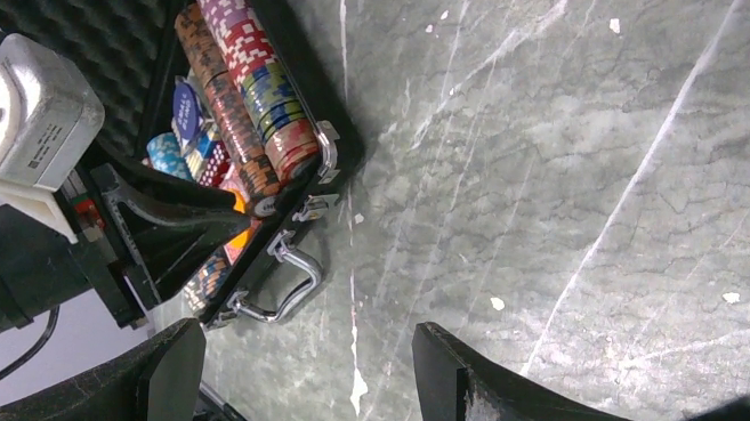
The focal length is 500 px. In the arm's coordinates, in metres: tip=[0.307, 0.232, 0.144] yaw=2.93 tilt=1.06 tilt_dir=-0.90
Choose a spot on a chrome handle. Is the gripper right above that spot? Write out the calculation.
Chrome handle: at (289, 256)
Going straight down, the gripper lands at: (552, 260)
Error right in the image: about -0.178 m
Error up in the image: about -0.031 m
Image right, in the arm's axes = (cos(yaw), sin(yaw)) = (cos(2.93), sin(2.93)) = (-0.978, 0.210)
Image up, in the arm's axes = (-sin(yaw), cos(yaw)) = (-0.210, -0.978)
Move = error right * image right + error up * image up = -0.178 * (-0.978, 0.210) + (-0.031) * (-0.210, -0.978) = (0.181, -0.007) m
Target = tip + move = (0.307, 0.232) + (0.181, -0.007) = (0.488, 0.225) m
Distance to move = sqrt(0.181^2 + (-0.007)^2) = 0.181 m
Lined up (within 0.02 m)? 0.181 >= 0.02, so no
